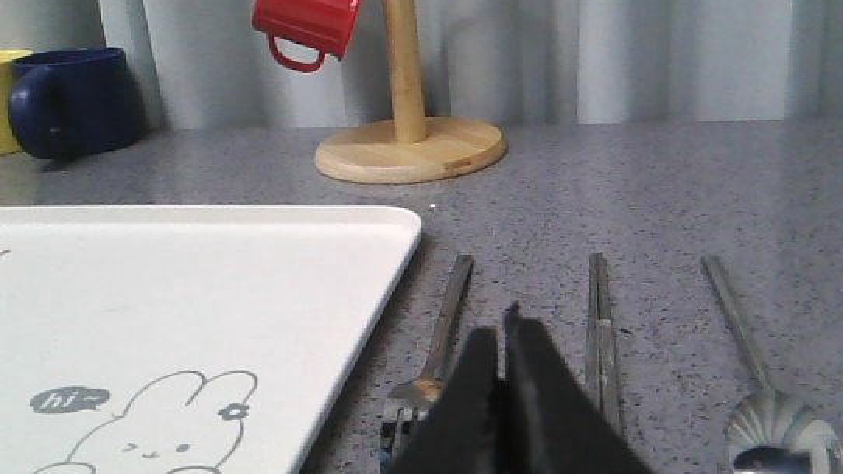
- Tell me the along-axis distance from the gripper's tips to the fork at <409, 400>.
a. 227 mm
b. 122 mm
- b
- What's the offset between my fingertips and the spoon, per axis of my own frame?
a. 91 mm to the left; 102 mm down; 105 mm forward
b. 91 mm to the right; 102 mm down; 105 mm forward
c. 91 mm to the left; 102 mm up; 105 mm forward
d. 91 mm to the right; 102 mm up; 105 mm forward
- b
- distance from camera to the slim shiny handle at <713, 266>?
a. 196 mm
b. 394 mm
- b
- Can you confirm the jaws are lined up with the fork at <409, 400> to within 50 mm?
a. Yes
b. No
- b
- What is the separation between the fingertips and the tray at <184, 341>?
a. 137 mm
b. 276 mm
- b
- How far sideways must you move the gripper to be aligned with the slim shiny handle at <713, 266>?
a. 108 mm to the left
b. 108 mm to the right
- b
